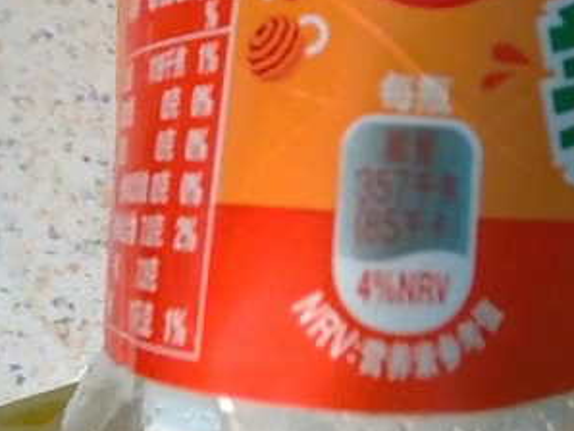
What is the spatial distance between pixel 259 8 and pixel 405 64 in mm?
11

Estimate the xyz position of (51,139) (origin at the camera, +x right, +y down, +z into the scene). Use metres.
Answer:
(-0.063, -0.021, 0.208)

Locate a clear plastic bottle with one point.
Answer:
[420, 112]

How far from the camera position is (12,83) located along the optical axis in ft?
0.71

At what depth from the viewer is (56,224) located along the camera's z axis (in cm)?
20.4

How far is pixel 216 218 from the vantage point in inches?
2.08

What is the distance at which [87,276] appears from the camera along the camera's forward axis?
0.651ft

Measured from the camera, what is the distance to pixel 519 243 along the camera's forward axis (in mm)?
51

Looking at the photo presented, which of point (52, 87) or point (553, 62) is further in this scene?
point (52, 87)

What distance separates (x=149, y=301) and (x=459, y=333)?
0.02 m

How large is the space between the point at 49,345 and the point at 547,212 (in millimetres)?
171

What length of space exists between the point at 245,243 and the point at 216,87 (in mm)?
11

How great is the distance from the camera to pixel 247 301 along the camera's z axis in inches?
2.04

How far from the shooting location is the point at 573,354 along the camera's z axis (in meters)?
0.05

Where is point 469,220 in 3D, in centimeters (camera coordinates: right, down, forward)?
(1.2, 0.0, 5.0)

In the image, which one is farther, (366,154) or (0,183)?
(0,183)

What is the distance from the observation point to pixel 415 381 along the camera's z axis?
0.05 m
